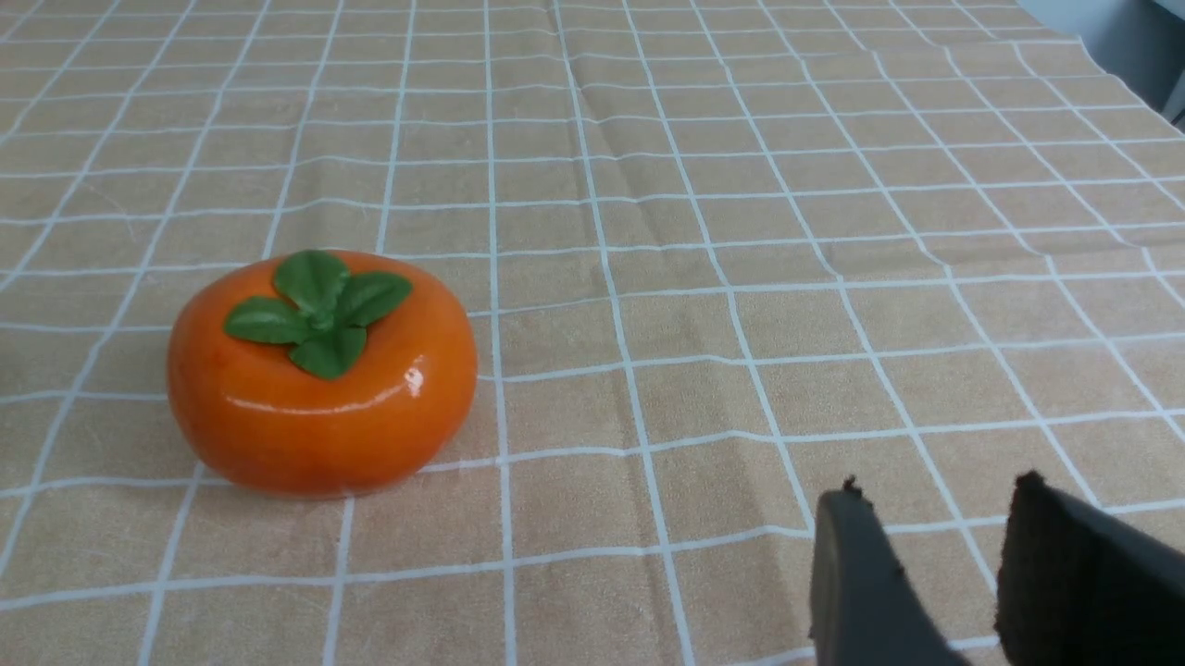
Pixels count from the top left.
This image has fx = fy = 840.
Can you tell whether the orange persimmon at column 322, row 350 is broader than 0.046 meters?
yes
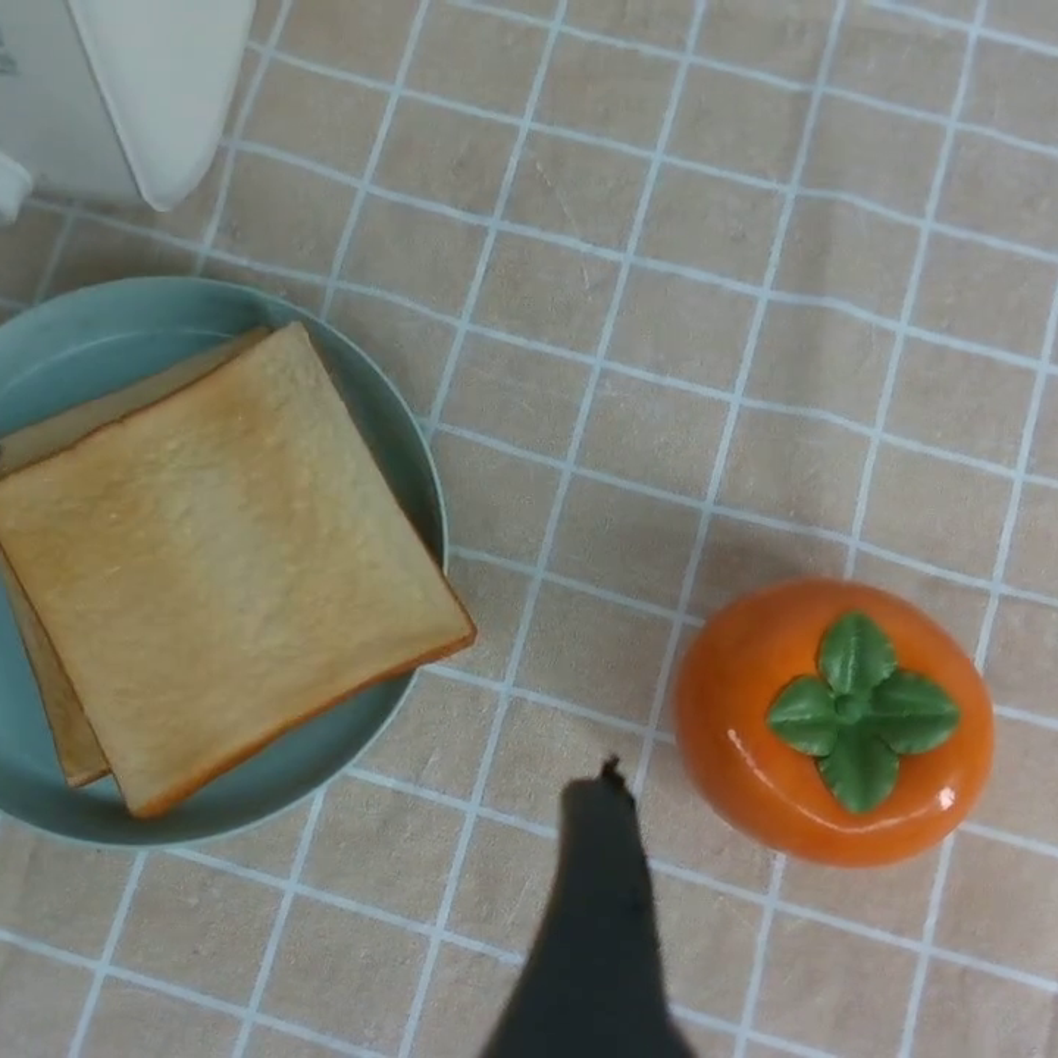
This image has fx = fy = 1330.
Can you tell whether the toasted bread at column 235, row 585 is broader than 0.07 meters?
yes
